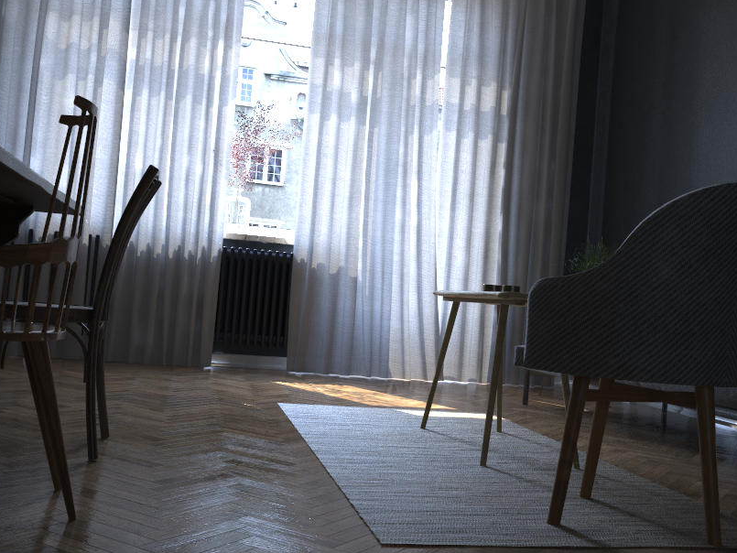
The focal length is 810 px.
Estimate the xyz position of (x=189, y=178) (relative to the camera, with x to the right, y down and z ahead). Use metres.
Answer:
(-1.07, -0.59, 4.88)

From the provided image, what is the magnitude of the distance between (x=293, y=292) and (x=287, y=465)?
279 centimetres

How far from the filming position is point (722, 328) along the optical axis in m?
1.79

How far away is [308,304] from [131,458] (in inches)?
110

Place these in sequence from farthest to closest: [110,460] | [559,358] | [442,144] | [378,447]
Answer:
[442,144] > [378,447] > [110,460] > [559,358]

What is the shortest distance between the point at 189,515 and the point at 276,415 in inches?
59.5

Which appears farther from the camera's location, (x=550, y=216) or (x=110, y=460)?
(x=550, y=216)

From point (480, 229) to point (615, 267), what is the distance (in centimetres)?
353

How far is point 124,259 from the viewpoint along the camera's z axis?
480cm

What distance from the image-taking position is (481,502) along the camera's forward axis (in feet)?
6.66

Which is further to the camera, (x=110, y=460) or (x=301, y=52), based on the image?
(x=301, y=52)

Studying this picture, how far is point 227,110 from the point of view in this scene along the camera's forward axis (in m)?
4.95

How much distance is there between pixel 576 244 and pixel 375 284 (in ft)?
4.98

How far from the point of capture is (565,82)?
5.41 meters

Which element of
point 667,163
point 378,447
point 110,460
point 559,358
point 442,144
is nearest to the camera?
point 559,358

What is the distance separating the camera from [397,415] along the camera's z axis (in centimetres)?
349

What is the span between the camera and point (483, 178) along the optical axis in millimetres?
5296

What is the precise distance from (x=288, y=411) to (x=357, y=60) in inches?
105

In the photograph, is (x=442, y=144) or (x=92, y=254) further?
(x=442, y=144)

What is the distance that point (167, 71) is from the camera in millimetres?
4868

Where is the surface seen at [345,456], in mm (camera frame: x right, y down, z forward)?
(-70, 550, 2488)

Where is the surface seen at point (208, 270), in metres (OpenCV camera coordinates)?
(-0.96, -0.04, 4.89)

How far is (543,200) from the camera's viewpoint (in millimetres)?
5354
